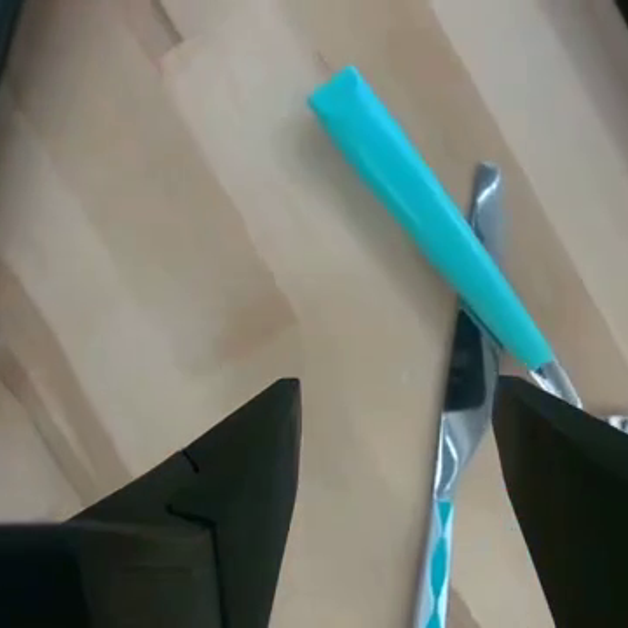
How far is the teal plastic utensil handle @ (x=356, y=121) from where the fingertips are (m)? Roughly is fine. 0.10
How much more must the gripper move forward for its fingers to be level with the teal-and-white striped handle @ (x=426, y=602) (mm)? 54
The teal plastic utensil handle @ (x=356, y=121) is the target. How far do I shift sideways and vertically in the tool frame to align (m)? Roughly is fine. left by 0.01; up by 0.05
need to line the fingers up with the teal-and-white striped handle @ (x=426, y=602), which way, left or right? right
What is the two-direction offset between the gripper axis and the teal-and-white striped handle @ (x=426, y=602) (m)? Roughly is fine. right by 0.01; down by 0.11
